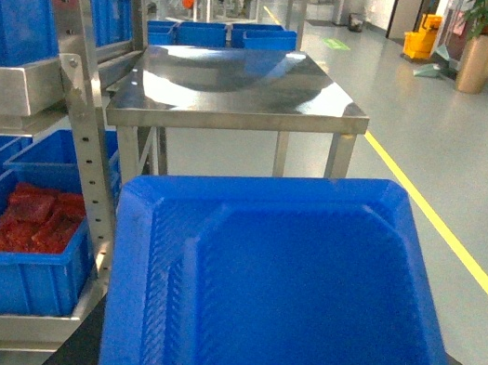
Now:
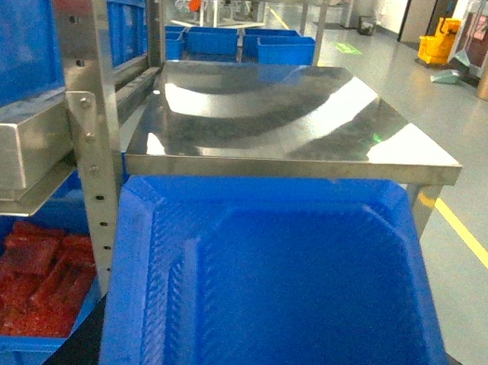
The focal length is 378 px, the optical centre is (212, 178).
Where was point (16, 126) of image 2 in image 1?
[23, 70]
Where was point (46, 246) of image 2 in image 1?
[44, 201]
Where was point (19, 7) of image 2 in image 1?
out of view
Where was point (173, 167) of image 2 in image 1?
[143, 119]
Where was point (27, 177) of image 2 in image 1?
[31, 108]
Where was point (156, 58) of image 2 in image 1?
[139, 44]
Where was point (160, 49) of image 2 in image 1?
[142, 35]
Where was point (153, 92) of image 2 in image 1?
[133, 70]
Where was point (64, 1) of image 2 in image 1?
out of view
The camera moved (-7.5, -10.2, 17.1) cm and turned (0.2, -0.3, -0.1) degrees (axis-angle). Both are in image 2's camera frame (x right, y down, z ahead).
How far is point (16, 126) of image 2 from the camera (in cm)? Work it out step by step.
In image 1: (23, 70)
Lens distortion: small
Corrected for the turn = (23, 70) rotated by (-0.2, 0.3, 0.1) degrees = (26, 71)
Parallax in y = 71 - 126 = -55 px
Pixels from centre = 71 - 178 = -107 px
Depth = (focal length × move down - pixels from centre × move ahead) / parallax = (378 × (-10.2) - (-107) × 17.1) / (-55) = (-3855.6 - (-1829.7)) / (-55) = -2025.9 / (-55) = 36.8 cm
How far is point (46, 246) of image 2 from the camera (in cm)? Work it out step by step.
In image 1: (44, 201)
Lens distortion: small
Corrected for the turn = (44, 201) rotated by (-0.2, 0.3, 0.1) degrees = (46, 202)
Parallax in y = 202 - 246 = -44 px
Pixels from centre = 202 - 178 = 24 px
Depth = (focal length × move down - pixels from centre × move ahead) / parallax = (378 × (-10.2) - 24 × 17.1) / (-44) = (-3855.6 - 410.4) / (-44) = -4266 / (-44) = 97.0 cm
